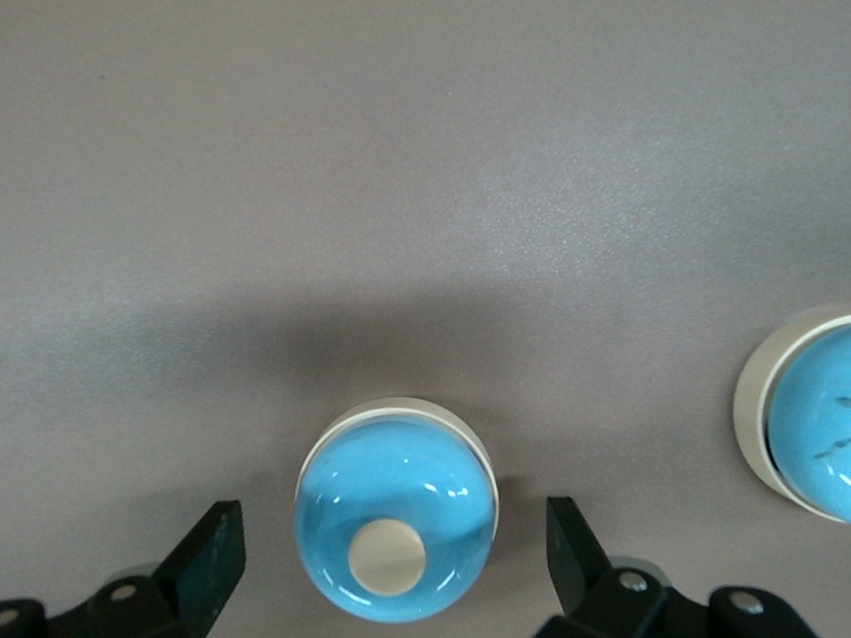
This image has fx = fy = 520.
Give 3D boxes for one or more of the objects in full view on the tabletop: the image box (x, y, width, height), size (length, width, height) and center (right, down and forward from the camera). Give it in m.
1. blue bowl: [295, 400, 202, 222]; [0.053, 0.053, 0.040]; [-0.008, 0.054, 0.150] m

